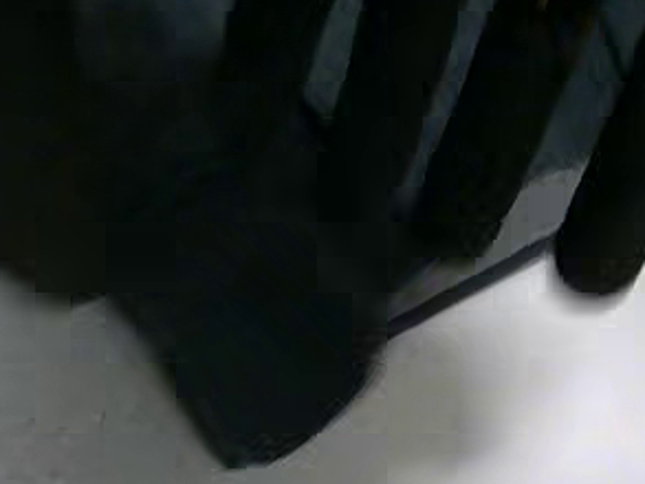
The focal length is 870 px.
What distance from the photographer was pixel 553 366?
0.674 ft

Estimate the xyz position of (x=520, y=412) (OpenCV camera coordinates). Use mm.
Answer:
(43, 37, 186)

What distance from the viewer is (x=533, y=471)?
0.175 metres

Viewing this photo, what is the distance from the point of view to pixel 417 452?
160 millimetres

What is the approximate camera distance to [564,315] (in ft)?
0.731

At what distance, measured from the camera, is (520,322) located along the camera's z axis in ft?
0.685

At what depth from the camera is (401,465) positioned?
156 millimetres

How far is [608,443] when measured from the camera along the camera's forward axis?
19.7 cm

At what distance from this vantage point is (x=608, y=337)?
230 mm

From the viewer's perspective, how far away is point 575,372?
0.209 metres
